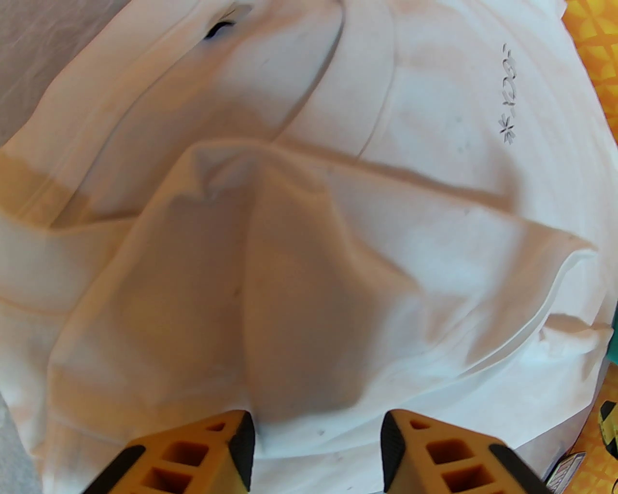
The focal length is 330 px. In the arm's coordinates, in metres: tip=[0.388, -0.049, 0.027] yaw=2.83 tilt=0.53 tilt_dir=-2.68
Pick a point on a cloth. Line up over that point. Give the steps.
Cloth: at (423, 199)
Where the gripper would land: (284, 395)
Error right in the image ≈ 0.056 m
Error up in the image ≈ 0.064 m
Image right, in the arm's axes = (cos(yaw), sin(yaw)) = (cos(2.83), sin(2.83)) = (-0.952, 0.307)
Image up, in the arm's axes = (-sin(yaw), cos(yaw)) = (-0.307, -0.952)
Move = error right × image right + error up × image up = 0.056 × (-0.952, 0.307) + 0.064 × (-0.307, -0.952) = (-0.073, -0.044) m
Target = tip + move = (0.388, -0.049) + (-0.073, -0.044) = (0.315, -0.093) m
Distance to move = √((-0.073)² + (-0.044)²) = 0.085 m
Lined up to begin with (within 0.02 m)? 0.085 ≥ 0.02, so no
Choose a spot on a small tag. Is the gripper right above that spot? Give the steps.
Small tag: at (237, 11)
Where the gripper would land: (284, 395)
Error right in the image ≈ -0.017 m
Error up in the image ≈ 0.130 m
Image right, in the arm's axes = (cos(yaw), sin(yaw)) = (cos(2.83), sin(2.83)) = (-0.952, 0.307)
Image up, in the arm's axes = (-sin(yaw), cos(yaw)) = (-0.307, -0.952)
Move = error right × image right + error up × image up = -0.017 × (-0.952, 0.307) + 0.130 × (-0.307, -0.952) = (-0.024, -0.129) m
Target = tip + move = (0.388, -0.049) + (-0.024, -0.129) = (0.364, -0.178) m
Distance to move = √((-0.024)² + (-0.129)²) = 0.131 m
Lined up (within 0.02 m)? 0.131 ≥ 0.02, so no
